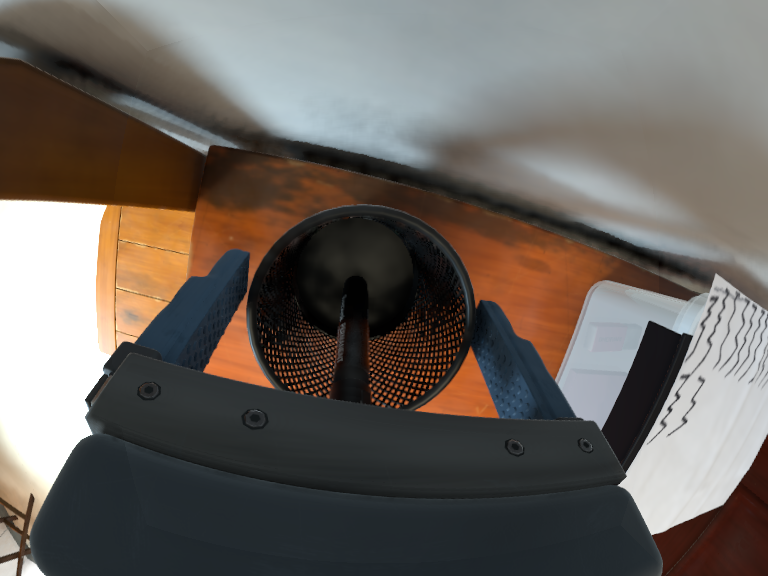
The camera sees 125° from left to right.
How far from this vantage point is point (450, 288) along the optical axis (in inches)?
6.36

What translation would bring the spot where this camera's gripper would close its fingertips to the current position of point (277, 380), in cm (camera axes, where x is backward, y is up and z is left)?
(1.5, -3.5, 3.6)

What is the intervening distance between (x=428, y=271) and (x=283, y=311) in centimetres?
8.3

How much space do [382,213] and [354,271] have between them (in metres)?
0.104

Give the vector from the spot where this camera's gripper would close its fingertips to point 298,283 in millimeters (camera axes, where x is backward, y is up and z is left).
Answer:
(-72, 6, 47)

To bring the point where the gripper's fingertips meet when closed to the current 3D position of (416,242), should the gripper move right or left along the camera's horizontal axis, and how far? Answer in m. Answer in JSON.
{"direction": "right", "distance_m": 0.026}

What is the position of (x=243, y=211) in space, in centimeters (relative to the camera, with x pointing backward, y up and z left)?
(-21.1, 5.0, 9.1)

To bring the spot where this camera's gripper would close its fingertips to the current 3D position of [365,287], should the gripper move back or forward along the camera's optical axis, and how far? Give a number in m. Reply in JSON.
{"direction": "forward", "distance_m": 0.060}

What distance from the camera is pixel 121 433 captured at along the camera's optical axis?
42 millimetres

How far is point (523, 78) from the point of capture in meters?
0.060

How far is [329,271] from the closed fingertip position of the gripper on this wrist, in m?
0.079

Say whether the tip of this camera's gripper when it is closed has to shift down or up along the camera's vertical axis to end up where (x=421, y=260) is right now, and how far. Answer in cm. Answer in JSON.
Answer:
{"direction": "up", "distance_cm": 1.9}

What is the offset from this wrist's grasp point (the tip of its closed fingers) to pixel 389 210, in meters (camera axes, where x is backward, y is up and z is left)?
(0.026, 0.032, -0.011)

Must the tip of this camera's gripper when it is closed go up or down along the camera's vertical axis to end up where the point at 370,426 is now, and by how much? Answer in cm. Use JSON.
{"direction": "down", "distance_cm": 2.2}

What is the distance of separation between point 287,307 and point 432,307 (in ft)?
0.265

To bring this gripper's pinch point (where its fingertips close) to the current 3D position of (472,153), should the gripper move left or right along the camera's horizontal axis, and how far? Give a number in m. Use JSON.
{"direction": "right", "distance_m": 0.047}

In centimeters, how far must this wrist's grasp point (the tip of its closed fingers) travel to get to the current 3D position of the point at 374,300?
8.1

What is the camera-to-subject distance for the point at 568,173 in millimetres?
124

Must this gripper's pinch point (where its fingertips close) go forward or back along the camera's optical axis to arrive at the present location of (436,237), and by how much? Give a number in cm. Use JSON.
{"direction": "back", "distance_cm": 2.3}

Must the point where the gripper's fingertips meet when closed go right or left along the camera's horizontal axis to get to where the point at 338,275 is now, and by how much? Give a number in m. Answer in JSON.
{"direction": "left", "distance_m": 0.021}
